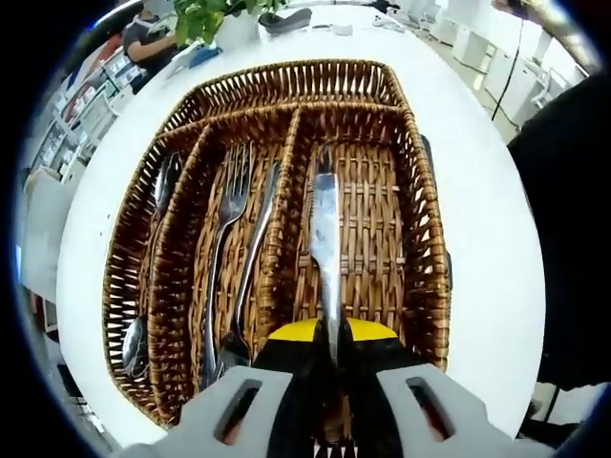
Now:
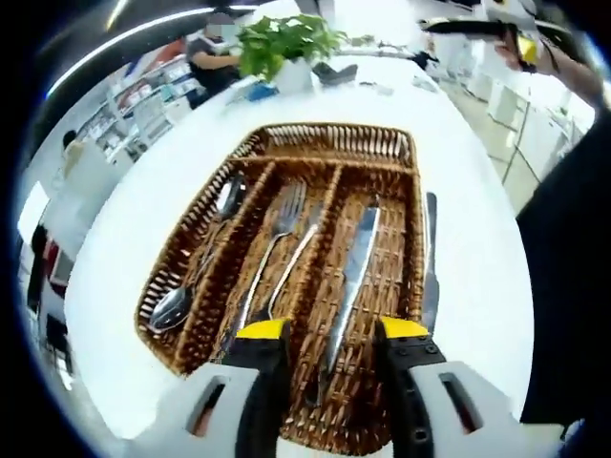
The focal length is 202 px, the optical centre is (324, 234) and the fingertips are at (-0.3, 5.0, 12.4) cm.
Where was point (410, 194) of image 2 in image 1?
[398, 138]
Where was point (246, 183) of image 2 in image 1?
[181, 161]
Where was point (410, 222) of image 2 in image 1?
[403, 176]
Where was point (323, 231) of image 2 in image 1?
[284, 204]
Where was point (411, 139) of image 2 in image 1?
[391, 72]
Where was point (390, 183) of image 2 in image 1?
[370, 126]
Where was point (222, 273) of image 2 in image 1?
[169, 293]
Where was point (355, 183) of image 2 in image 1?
[322, 131]
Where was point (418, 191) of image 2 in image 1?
[417, 133]
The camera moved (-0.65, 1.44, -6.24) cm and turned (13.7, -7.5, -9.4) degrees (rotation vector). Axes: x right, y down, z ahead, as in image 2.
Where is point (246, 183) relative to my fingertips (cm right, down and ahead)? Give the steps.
Same point in image 1: (181, 161)
Lens distortion: too large to triangulate
Depth by eye ≈ 25.7 cm
Right of the camera ≈ -10.8 cm
Down from the camera ≈ -7.1 cm
From the fingertips = (right, down, depth) − fingertips = (-10.8, -7.1, 25.7) − (-0.3, 5.0, 12.4) = (-10.5, -12.1, 13.3) cm
Would the fingertips close on that exact spot? no
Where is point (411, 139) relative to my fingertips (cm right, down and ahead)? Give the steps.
Same point in image 1: (391, 72)
Lens distortion: too large to triangulate
Depth by eye ≈ 22.8 cm
Right of the camera ≈ 11.6 cm
Down from the camera ≈ -12.6 cm
From the fingertips = (right, down, depth) − fingertips = (11.6, -12.6, 22.8) − (-0.3, 5.0, 12.4) = (11.9, -17.6, 10.4) cm
Would the fingertips close on that exact spot? no
